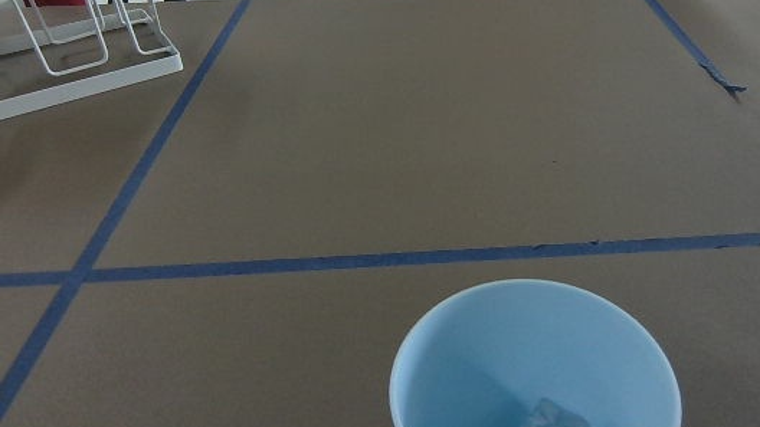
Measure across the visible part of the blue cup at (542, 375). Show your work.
Physical size ≈ 7.9 cm
Edges: (392, 375), (672, 375)
Apparent size = 672 - 392 = 280 px
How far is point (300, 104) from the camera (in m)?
0.486
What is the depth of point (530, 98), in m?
0.488
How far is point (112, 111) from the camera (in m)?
0.483
